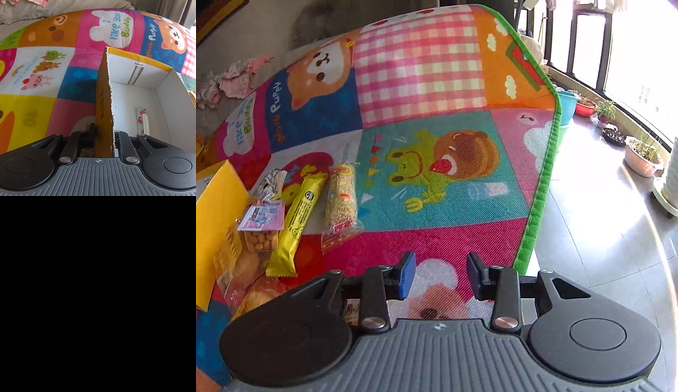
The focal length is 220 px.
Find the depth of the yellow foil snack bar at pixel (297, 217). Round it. 8 inches.
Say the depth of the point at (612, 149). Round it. 51 inches.
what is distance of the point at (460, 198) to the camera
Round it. 9 inches.
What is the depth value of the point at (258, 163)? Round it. 13 inches.
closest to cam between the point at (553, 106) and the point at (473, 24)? The point at (473, 24).
